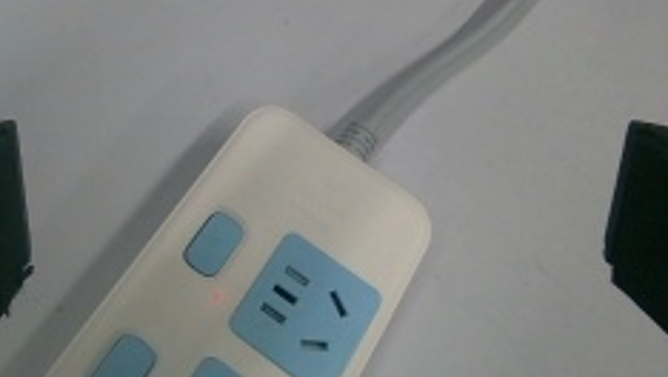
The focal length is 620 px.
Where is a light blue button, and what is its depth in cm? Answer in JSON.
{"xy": [215, 241], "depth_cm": 18.3}
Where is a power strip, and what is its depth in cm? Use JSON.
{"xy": [221, 352], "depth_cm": 17.1}
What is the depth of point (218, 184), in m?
0.191
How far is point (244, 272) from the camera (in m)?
0.181
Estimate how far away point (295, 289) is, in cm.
18.2
